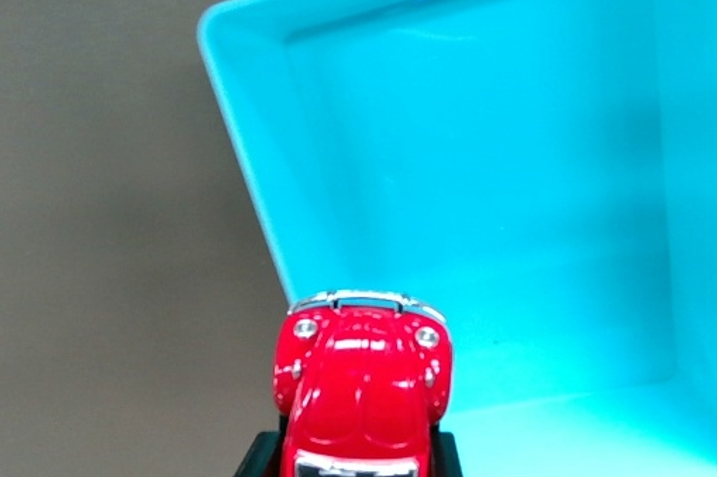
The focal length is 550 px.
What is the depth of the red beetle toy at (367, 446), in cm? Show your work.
Actual size ≈ 3.5 cm
Opposite edges: (283, 445), (430, 448)
Apparent size = sqrt((430 - 283)^2 + (448 - 445)^2) = 147 px
Depth = focal length * actual size / apparent size = 550 * 3.5 / 147 = 13.1 cm
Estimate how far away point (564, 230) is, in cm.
35.8
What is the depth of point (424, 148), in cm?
34.2
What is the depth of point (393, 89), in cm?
33.0
